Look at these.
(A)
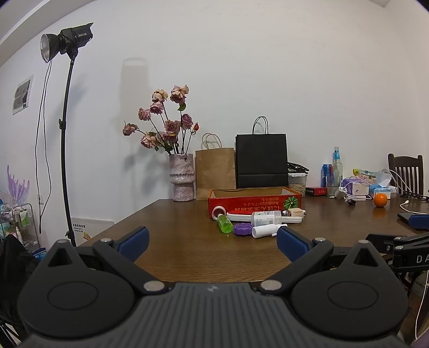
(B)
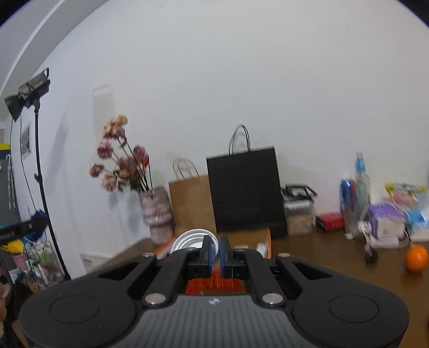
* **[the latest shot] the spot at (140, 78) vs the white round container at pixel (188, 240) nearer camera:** The white round container at pixel (188, 240).
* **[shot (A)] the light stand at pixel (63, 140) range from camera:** 0.794 metres.
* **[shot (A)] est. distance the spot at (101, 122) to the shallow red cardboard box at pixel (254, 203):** 1.079 metres.
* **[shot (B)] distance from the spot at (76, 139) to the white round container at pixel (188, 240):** 1.343 metres.
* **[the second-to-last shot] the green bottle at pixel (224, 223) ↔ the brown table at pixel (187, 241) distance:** 0.111 metres.
